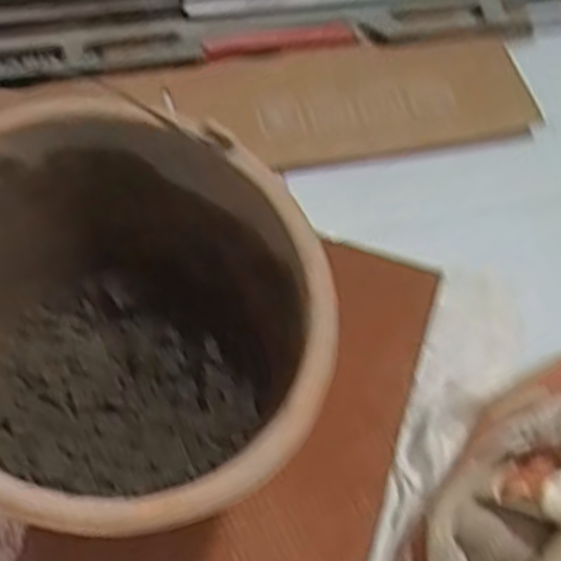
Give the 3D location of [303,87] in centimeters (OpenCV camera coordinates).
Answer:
(2.0, -18.5, 83.7)

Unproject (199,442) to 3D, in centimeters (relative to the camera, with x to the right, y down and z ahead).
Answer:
(-5.3, 10.7, 53.7)

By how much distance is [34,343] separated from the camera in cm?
65.3

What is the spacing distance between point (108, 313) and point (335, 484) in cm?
22.5

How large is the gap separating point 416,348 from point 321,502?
0.159 m

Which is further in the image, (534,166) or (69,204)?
(534,166)

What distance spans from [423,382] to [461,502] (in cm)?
13.1

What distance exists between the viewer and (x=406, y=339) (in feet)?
2.325

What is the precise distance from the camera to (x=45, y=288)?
24.78 inches

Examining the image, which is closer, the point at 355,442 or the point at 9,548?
the point at 9,548

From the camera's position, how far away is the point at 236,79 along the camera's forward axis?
0.826 m

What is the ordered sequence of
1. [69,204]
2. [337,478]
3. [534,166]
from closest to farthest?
[69,204] < [337,478] < [534,166]

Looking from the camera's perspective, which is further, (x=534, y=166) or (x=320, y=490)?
(x=534, y=166)

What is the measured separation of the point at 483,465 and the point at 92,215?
1.062 feet

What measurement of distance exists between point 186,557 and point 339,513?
12.1cm

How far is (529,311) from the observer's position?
2.632ft

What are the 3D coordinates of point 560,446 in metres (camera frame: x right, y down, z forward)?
(0.191, 0.116, 0.586)

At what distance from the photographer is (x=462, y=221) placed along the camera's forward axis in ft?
2.646

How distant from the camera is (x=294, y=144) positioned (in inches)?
31.72

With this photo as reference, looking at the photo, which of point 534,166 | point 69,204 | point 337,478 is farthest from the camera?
point 534,166

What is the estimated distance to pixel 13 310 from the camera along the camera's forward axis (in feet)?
2.047

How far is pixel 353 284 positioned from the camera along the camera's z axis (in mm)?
719

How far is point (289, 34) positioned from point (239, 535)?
49.6 cm
